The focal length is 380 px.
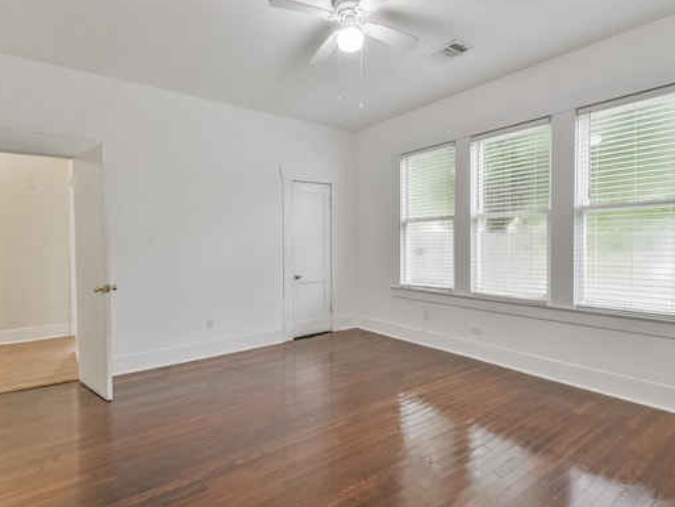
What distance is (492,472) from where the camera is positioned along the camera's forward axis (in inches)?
87.2

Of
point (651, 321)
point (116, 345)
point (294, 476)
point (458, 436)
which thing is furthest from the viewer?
point (116, 345)

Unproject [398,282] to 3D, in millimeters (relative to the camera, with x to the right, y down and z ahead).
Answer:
(827, 393, 5230)

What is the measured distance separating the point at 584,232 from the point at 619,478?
2044 millimetres

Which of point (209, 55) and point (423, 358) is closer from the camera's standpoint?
point (209, 55)

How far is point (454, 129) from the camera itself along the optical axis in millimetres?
4386

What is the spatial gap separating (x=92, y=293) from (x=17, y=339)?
9.60ft

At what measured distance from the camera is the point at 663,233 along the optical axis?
3.03 metres

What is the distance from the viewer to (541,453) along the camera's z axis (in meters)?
2.42

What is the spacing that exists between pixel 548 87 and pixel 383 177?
2.30 meters

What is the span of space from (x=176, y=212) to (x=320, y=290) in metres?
2.25

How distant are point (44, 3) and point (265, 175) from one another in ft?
8.77

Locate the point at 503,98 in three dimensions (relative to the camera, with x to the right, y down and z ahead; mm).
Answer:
(1725, -1626, 3929)

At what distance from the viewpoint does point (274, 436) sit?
8.57 ft

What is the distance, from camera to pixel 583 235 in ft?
11.4

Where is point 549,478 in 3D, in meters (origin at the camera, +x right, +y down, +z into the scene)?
(1.18, 1.25, 2.17)

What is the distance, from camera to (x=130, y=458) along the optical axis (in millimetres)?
2328

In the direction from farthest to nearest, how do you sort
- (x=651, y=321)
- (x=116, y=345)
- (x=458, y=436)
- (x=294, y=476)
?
(x=116, y=345), (x=651, y=321), (x=458, y=436), (x=294, y=476)

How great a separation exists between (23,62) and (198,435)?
3549 millimetres

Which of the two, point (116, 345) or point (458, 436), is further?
point (116, 345)

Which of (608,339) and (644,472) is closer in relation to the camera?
(644,472)

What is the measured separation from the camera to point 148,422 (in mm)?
2812

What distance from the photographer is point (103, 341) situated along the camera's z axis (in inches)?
127
